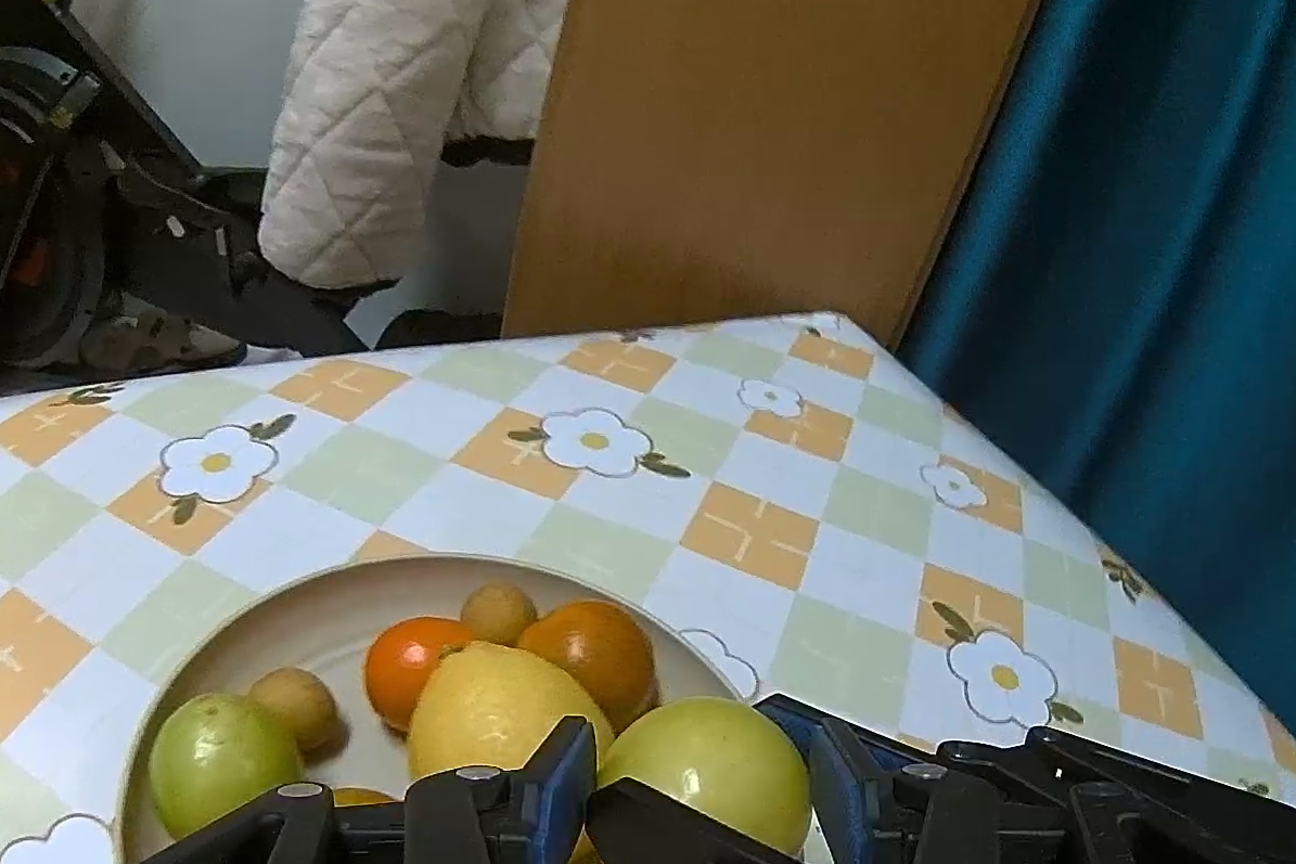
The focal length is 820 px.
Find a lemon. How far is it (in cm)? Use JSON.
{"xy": [503, 719], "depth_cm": 19.0}
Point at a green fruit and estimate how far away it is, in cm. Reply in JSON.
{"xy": [709, 773], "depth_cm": 14.8}
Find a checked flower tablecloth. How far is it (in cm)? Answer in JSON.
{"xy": [612, 507], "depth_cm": 35.5}
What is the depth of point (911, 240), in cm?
56.9
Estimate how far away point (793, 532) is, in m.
0.37
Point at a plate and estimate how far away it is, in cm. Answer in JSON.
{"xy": [210, 659], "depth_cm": 21.3}
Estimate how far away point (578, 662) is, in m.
0.24
